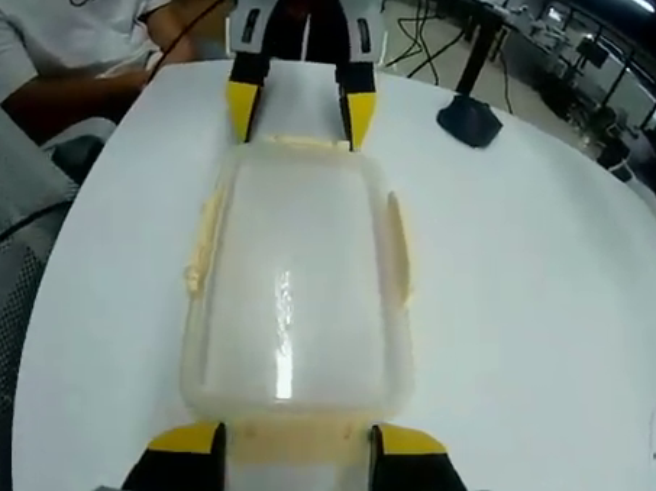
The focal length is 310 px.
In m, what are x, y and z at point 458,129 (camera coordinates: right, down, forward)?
(0.134, -0.119, 0.275)

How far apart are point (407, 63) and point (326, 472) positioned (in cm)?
249.1

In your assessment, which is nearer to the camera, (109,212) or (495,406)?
(495,406)

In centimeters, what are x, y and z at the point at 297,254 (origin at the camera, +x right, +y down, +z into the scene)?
(-1.7, 0.5, 17.1)

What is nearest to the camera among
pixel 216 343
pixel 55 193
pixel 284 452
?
pixel 284 452

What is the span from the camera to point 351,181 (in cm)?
21.3

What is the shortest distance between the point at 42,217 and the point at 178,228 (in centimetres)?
11.8

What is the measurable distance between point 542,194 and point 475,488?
29.1 centimetres

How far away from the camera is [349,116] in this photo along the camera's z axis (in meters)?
0.201

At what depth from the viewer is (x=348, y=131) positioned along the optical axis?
8.26 inches

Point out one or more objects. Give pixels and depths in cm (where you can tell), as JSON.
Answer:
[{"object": "end latch", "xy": [297, 442], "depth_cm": 11.4}, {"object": "white shirt", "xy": [80, 16]}]

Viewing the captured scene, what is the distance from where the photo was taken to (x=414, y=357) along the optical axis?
15.1cm

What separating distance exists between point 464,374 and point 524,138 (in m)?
0.361

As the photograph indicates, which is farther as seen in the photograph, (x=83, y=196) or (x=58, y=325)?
(x=83, y=196)

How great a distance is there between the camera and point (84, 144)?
0.339 metres

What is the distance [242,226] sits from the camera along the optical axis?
17.4 cm

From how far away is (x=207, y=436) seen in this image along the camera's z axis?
0.274 ft

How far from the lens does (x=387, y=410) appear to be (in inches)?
5.20
